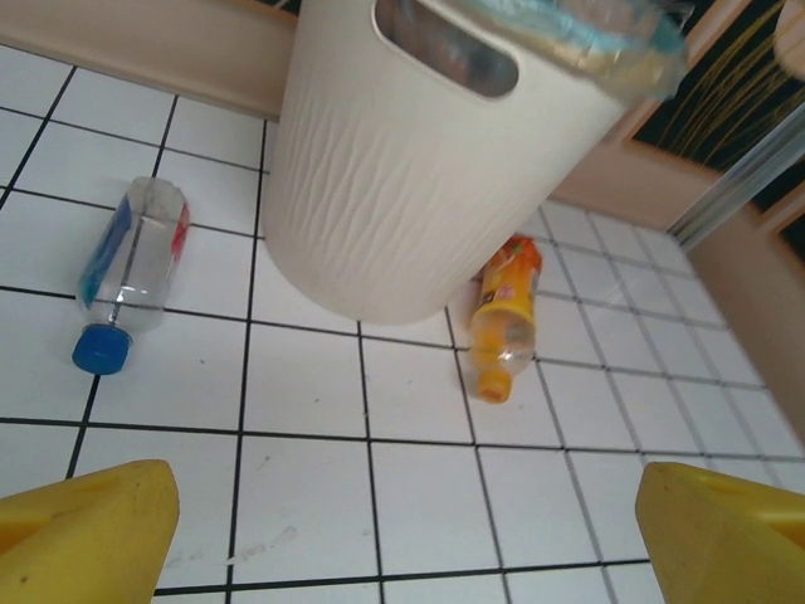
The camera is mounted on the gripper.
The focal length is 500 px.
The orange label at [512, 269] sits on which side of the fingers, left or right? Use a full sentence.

Relative to the gripper, the orange label at [512, 269] is on the right.

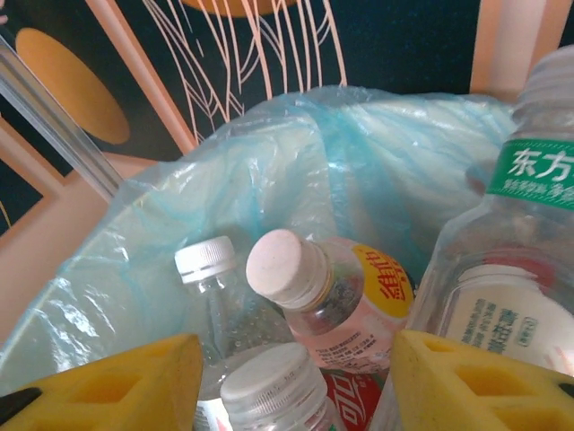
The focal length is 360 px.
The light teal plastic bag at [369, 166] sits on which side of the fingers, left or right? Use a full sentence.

Relative to the gripper, the light teal plastic bag at [369, 166] is on the right.

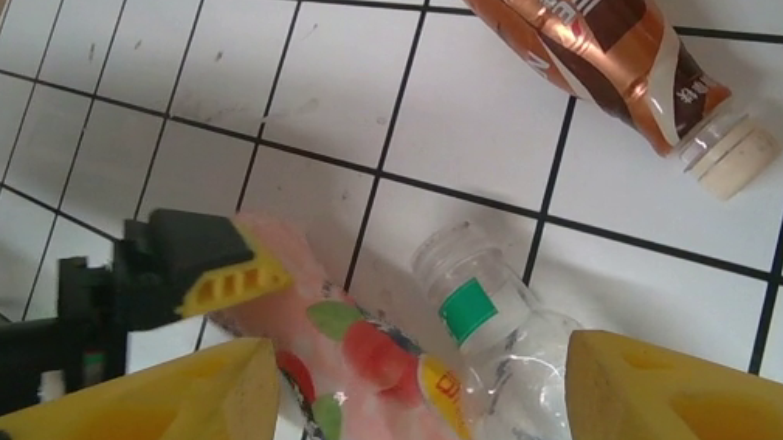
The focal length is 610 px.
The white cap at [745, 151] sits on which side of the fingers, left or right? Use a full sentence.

Relative to the gripper, the white cap at [745, 151] is on the right.

